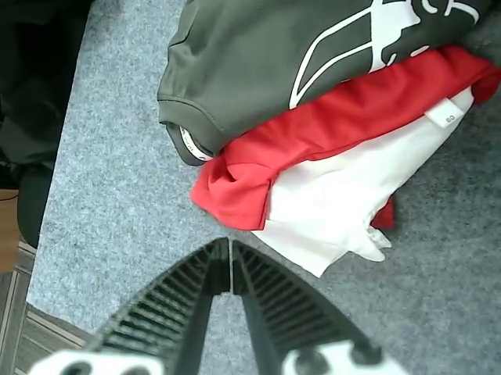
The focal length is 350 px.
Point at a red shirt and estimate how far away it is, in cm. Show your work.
Position in the image: (314, 141)
Opposite edges: (204, 209), (472, 55)
Apparent size = sqrt((472 - 204)^2 + (209 - 55)^2) = 309 px
Physical size ≈ 22.1 cm
Distance from the camera = focal length * physical size / apparent size = 350 * 22.1 / 309 = 25.0 cm
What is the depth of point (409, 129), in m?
0.223
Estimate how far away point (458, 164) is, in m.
0.256
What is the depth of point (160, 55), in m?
0.343
